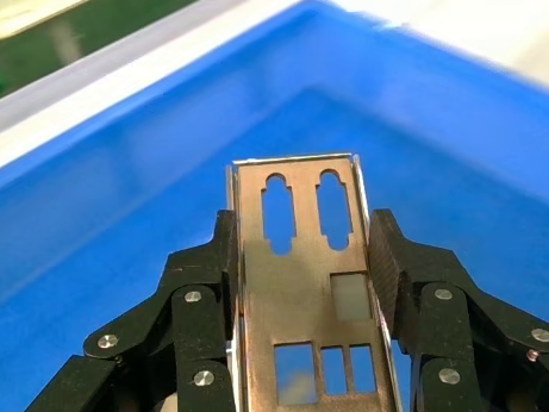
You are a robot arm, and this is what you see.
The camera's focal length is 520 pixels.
Who is nearer to the camera, the spot at pixel (133, 18) or the punched silver plate at (314, 305)?
the punched silver plate at (314, 305)

what is distance of the spot at pixel (272, 33) to the camera
Write numbers in words.
three hundred fifty-four millimetres

Is the distance from the camera to the spot at pixel (33, 309) smaller than the distance from the camera to the spot at pixel (324, 300)?
no

I'm trying to figure out if the spot at pixel (445, 280) or the spot at pixel (74, 400) is closer to the camera. Which?
the spot at pixel (74, 400)

What distance is there between the punched silver plate at (314, 305) and the spot at pixel (413, 48)? Write numbers in words.
two hundred forty-seven millimetres

Estimate the camera's range to the spot at pixel (413, 48). Write numbers in words.
three hundred forty-five millimetres

